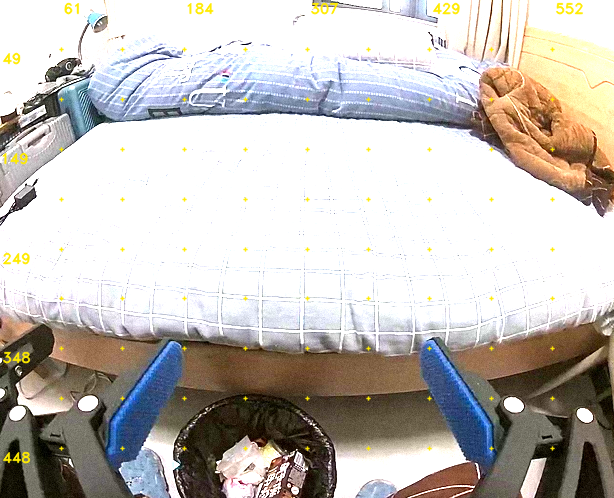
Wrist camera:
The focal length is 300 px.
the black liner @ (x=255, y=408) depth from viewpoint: 19.6 inches
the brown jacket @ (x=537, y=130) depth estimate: 27.1 inches
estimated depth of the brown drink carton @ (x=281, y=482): 16.7 inches
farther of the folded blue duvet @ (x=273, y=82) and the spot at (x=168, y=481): the folded blue duvet @ (x=273, y=82)
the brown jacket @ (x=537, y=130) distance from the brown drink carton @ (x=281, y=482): 46.6 inches
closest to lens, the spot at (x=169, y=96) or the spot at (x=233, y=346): the spot at (x=233, y=346)
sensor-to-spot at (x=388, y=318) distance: 13.5 inches
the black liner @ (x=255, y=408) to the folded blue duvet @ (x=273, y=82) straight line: 37.4 inches
